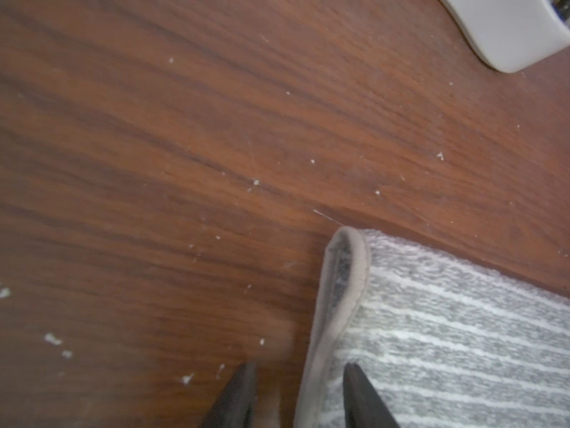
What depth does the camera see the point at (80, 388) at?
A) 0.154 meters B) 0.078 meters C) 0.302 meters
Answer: B)
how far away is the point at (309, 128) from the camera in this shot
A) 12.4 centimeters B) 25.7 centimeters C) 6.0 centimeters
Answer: A)
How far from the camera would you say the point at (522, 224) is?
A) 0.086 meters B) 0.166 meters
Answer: B)
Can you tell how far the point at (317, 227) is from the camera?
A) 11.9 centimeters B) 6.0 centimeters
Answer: A)
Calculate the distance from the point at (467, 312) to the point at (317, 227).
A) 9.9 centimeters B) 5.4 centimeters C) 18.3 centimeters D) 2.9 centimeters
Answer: A)
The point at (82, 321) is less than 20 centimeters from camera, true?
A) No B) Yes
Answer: B)
